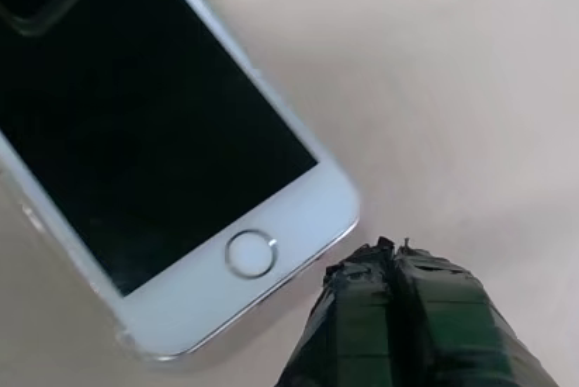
Find the home button. Give the pixel, then the depth in centimetres.
253,254, 12 cm

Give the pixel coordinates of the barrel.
I don't see any barrel in this image.

